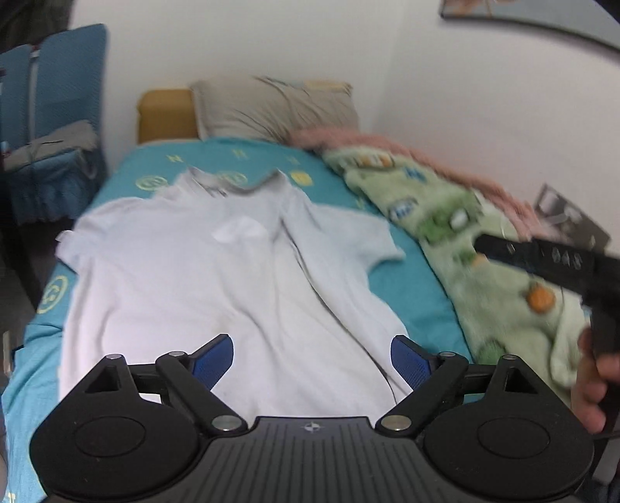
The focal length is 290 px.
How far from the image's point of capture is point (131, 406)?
2.26 inches

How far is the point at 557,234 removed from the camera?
53.4cm

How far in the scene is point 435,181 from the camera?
2.240 ft

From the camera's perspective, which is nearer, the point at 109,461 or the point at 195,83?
the point at 109,461

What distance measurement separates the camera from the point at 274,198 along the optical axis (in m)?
0.541

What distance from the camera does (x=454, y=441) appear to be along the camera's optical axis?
0.161ft

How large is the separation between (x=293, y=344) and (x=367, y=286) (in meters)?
0.188

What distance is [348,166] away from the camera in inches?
30.43

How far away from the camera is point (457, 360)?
8.9 cm

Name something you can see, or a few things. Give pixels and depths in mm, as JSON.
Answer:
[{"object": "white polo shirt", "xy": [217, 271], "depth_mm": 354}, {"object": "teal bed sheet", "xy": [407, 294], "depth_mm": 463}]

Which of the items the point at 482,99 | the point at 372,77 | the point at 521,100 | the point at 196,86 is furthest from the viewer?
the point at 372,77

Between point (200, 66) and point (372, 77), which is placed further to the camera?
point (372, 77)

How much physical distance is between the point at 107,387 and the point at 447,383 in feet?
0.364

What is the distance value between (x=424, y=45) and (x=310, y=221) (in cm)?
107.0

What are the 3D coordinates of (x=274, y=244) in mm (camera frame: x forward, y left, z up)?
(414, 55, 36)

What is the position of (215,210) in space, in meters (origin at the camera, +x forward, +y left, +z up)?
(0.492, 0.176, 0.106)

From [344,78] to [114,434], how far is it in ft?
4.634

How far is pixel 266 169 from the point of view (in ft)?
2.467
